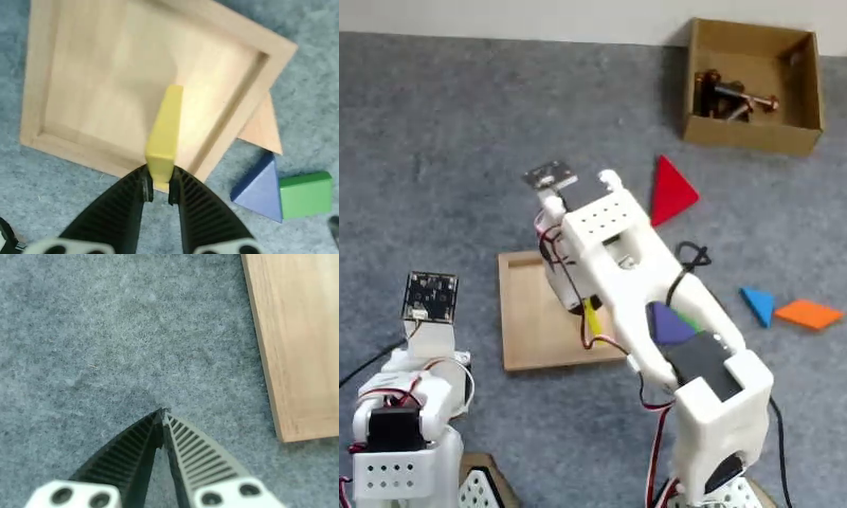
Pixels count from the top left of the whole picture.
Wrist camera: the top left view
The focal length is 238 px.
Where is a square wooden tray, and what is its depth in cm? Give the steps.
Position in the image: (95, 69)
Opposite edges: (25, 80), (269, 94)
Span in the image = sqrt((269 - 25)^2 + (94 - 80)^2) = 244 px
True span: about 13.3 cm
Depth = focal length * true span / span in the image = 238 * 13.3 / 244 = 13.0 cm
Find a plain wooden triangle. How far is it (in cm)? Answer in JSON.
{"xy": [265, 129], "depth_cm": 14.2}
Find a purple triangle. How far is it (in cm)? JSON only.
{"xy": [259, 188], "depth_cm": 16.8}
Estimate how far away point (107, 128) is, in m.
0.155
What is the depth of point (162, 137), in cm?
10.0
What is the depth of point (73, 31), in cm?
12.2
